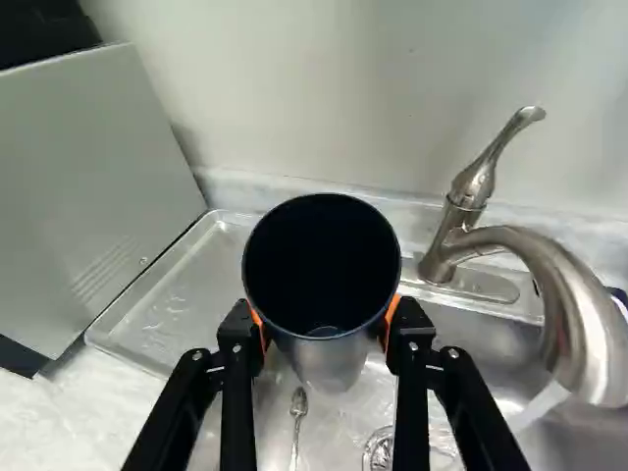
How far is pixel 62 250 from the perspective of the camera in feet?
0.94

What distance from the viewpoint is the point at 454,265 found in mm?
339

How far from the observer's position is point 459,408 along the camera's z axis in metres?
0.10

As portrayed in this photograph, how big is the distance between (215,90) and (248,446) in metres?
0.49

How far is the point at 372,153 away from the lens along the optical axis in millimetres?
399

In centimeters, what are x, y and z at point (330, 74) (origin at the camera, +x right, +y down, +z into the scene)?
(1.1, -24.7, 33.8)

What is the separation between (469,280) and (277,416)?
421 millimetres

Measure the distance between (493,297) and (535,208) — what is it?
0.540 ft

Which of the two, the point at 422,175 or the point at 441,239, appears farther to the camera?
the point at 422,175

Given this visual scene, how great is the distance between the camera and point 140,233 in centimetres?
38.4

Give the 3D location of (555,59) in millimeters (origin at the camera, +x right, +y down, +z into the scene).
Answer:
(271, -215, 258)

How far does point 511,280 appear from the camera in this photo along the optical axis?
39.2 centimetres

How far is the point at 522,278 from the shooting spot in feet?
1.30

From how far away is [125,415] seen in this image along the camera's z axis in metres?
0.30

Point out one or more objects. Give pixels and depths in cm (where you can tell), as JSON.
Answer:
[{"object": "silver tray", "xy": [146, 320], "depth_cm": 36.8}, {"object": "spoon", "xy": [296, 421], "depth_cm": 43.1}, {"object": "faucet", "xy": [549, 276], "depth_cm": 16.2}, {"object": "cup", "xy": [329, 358]}]

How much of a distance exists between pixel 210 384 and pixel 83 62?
404 millimetres

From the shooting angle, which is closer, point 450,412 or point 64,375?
point 450,412

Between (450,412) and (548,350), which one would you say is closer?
(450,412)
